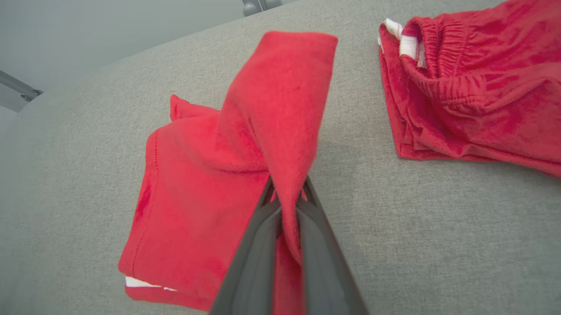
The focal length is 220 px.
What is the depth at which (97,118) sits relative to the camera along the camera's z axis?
325mm

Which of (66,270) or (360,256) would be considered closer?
(360,256)

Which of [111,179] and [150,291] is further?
[111,179]

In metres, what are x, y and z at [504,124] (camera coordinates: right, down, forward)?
(0.139, -0.018, 0.128)

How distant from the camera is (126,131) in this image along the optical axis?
0.286m

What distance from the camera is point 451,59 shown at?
0.539 ft

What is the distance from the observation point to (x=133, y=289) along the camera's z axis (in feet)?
0.625

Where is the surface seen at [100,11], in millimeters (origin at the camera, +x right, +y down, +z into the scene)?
(-500, -400, 571)

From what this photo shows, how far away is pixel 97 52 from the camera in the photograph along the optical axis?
69.1 centimetres

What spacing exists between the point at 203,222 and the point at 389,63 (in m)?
0.219

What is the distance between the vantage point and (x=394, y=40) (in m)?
0.206

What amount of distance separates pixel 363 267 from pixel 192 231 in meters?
0.135

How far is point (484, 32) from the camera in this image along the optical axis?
0.528 feet

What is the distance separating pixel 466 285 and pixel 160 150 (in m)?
0.268

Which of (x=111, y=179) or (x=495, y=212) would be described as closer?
(x=495, y=212)

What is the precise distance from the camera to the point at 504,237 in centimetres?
13.9

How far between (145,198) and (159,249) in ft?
0.168
